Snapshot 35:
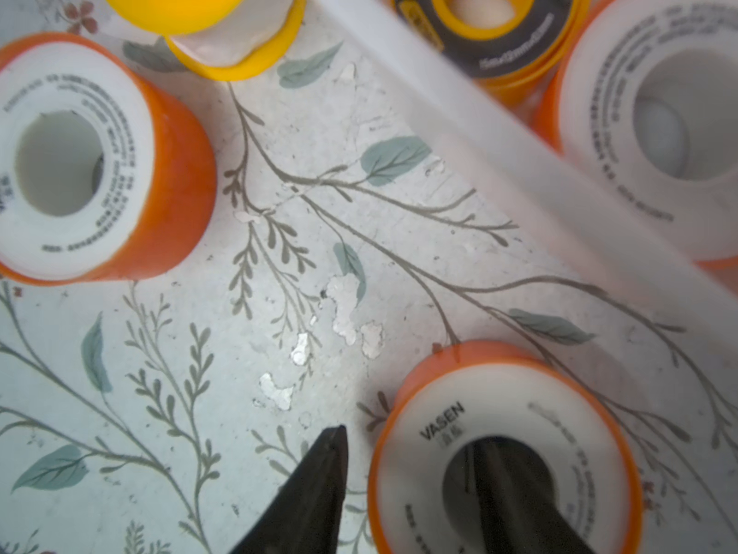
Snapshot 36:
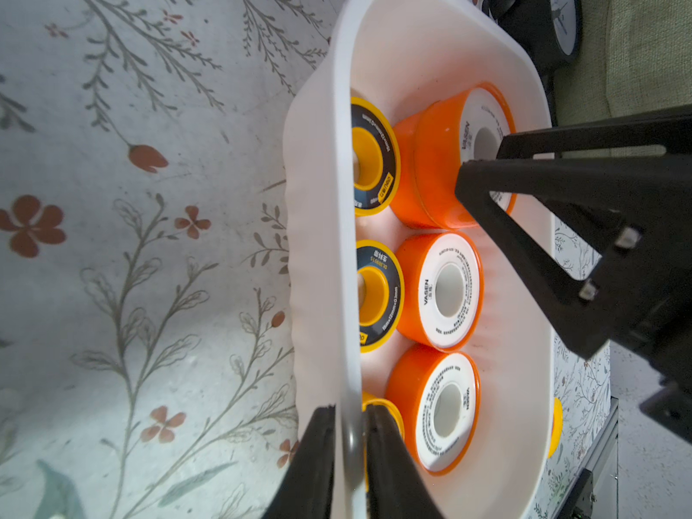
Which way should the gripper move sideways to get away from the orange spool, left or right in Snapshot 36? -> left
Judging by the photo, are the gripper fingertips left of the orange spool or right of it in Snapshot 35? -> right
